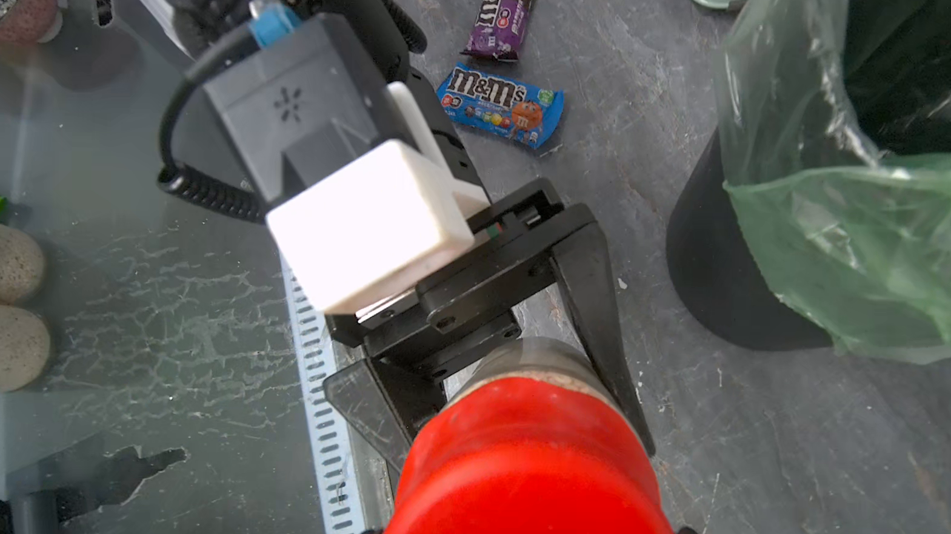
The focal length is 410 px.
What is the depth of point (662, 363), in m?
0.371
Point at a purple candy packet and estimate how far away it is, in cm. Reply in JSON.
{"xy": [505, 9], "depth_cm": 41.8}
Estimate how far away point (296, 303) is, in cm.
41.4
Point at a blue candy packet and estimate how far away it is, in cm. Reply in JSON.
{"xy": [499, 106], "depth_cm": 40.7}
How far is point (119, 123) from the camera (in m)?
0.472
